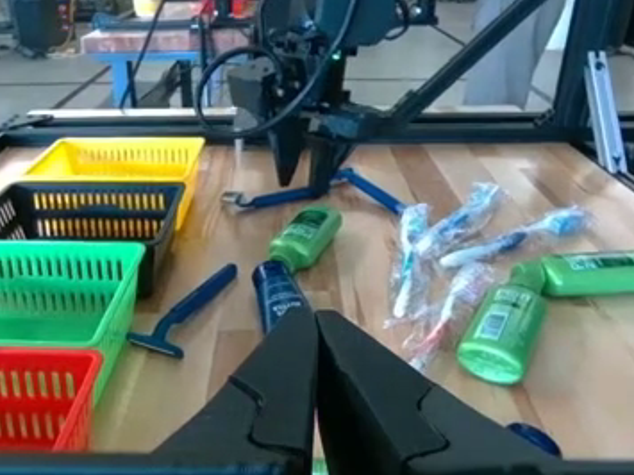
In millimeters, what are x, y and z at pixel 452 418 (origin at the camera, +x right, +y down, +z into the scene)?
(15, 21, 67)

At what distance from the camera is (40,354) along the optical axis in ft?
0.899

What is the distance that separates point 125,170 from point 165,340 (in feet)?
0.924

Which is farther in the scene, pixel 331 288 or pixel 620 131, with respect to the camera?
pixel 620 131

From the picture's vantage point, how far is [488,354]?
13.64 inches

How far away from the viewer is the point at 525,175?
0.664 meters

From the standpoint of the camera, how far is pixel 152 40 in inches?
66.87

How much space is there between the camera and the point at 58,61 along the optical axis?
470.4cm

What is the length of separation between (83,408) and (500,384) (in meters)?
0.235

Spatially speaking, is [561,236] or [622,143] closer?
[561,236]

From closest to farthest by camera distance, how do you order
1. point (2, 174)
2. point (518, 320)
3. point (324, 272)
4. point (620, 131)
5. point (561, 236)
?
point (518, 320) → point (324, 272) → point (561, 236) → point (2, 174) → point (620, 131)

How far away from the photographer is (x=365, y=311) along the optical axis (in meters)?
0.417

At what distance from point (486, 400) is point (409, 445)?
0.299 metres

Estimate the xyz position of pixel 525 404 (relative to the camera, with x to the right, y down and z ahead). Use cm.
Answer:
(11.6, 9.4, 33.7)

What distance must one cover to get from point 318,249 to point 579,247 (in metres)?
0.222

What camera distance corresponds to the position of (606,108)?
0.696m

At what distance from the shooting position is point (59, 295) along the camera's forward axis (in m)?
0.390

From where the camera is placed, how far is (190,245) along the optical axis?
50.1 cm

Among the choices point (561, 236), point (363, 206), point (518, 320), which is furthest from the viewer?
point (363, 206)

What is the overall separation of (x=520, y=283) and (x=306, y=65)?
248 millimetres

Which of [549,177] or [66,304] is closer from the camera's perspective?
[66,304]

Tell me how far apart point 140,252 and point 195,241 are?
134 mm

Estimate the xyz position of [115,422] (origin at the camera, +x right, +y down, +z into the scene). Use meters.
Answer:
(-0.113, 0.103, 0.312)
